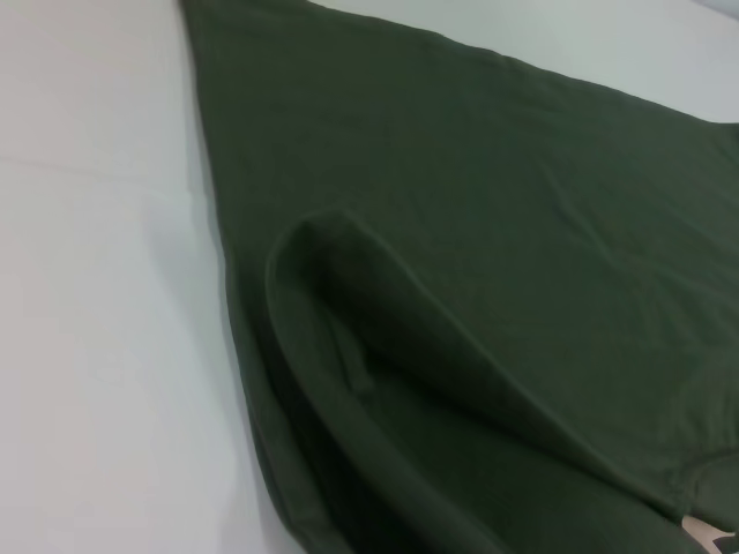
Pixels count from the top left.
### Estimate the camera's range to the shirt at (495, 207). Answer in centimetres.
38.6 centimetres.

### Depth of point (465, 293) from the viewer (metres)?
0.323 metres.

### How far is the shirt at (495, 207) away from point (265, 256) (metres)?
0.154 metres.

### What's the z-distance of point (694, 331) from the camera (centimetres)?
37.7 centimetres.

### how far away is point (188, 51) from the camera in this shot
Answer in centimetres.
36.8 centimetres.

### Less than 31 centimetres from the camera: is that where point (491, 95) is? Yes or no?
No.

